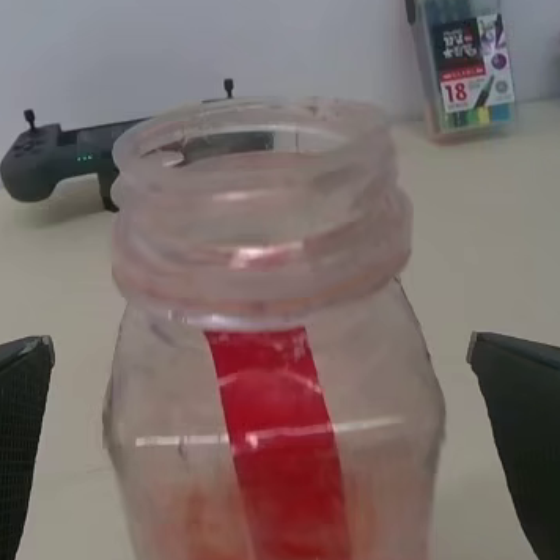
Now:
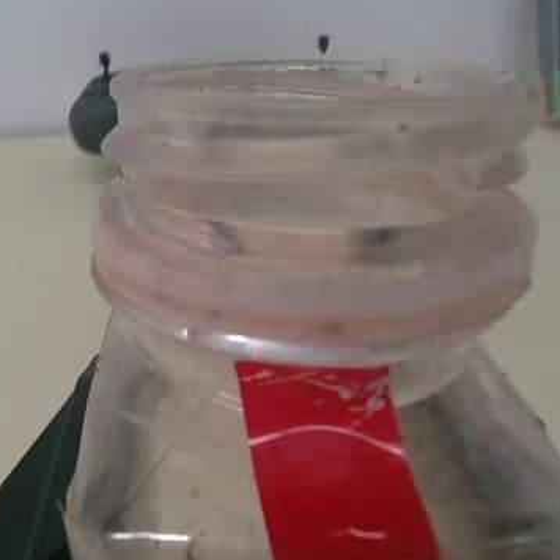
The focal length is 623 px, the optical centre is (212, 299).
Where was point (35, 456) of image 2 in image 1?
on the gripper
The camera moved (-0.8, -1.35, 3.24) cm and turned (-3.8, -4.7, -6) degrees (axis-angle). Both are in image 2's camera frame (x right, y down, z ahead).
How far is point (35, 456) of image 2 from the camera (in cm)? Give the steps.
Match in image 1: it moves with the camera, so can't triangulate
Estimated depth ≈ 7.4 cm
